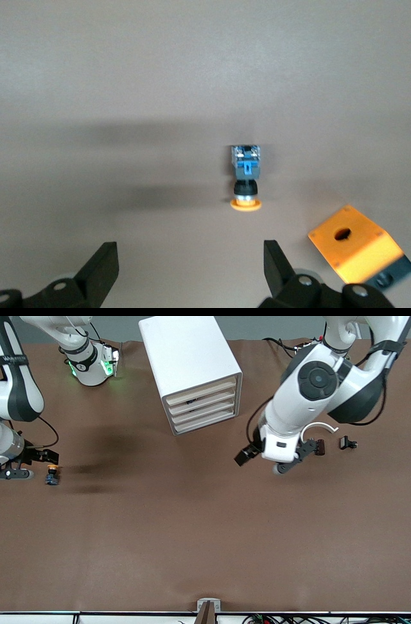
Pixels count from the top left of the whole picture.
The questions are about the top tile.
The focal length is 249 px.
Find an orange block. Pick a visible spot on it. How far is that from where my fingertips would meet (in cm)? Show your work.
Where the fingertips would meet: at (190, 245), depth ≈ 16.4 cm
Orange block: at (356, 244), depth ≈ 28.0 cm
Ahead = object depth - fingertip depth = 28.0 - 16.4 = 11.6 cm
Right of the fingertips ≈ 18.1 cm
Down from the fingertips ≈ 4.2 cm
Distance = sqrt(ahead^2 + right^2 + down^2) = sqrt(11.6^2 + 18.1^2 + 4.2^2) = 21.9 cm
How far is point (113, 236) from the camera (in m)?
0.341
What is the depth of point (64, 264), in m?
0.349
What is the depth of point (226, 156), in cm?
32.0
